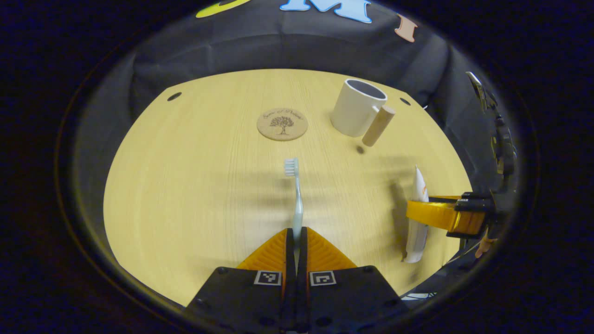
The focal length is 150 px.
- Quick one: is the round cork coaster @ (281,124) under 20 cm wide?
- Yes
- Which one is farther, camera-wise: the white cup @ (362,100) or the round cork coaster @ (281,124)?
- The round cork coaster
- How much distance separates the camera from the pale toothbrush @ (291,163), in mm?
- 155 mm
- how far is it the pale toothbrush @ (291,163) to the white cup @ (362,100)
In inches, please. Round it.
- 7 in
